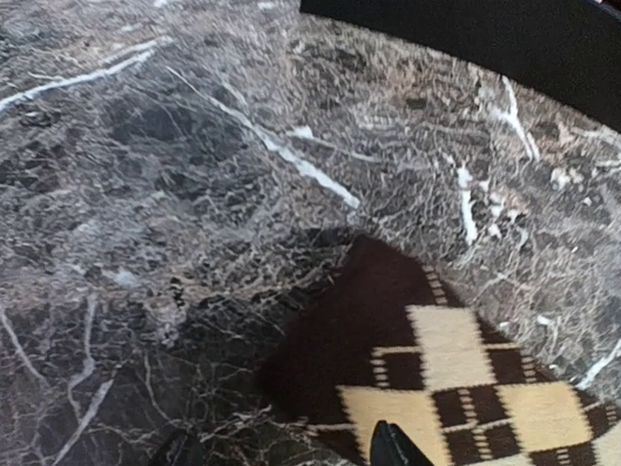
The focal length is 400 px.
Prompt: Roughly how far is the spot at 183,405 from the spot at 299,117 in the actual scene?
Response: Roughly 132 mm

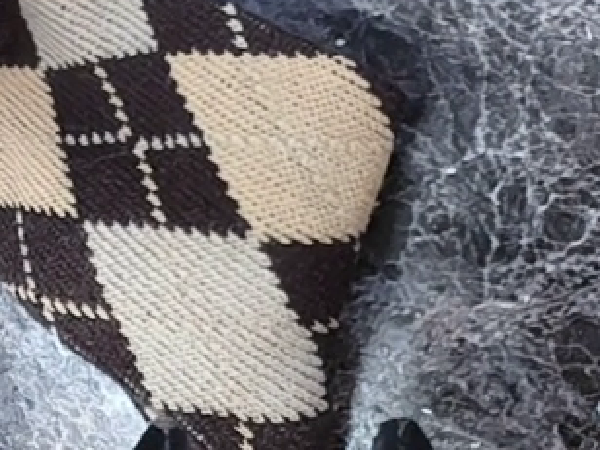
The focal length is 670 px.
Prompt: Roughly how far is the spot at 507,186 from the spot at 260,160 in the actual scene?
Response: Roughly 45 mm

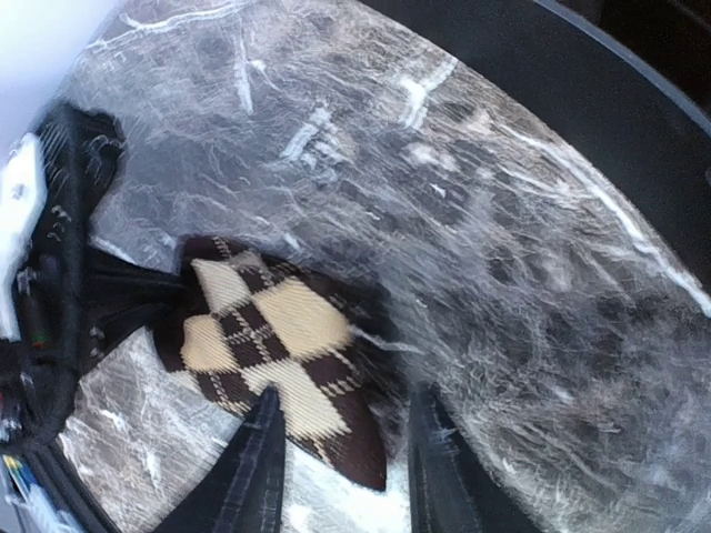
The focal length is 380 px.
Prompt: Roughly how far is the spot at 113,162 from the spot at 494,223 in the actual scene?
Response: Roughly 160 mm

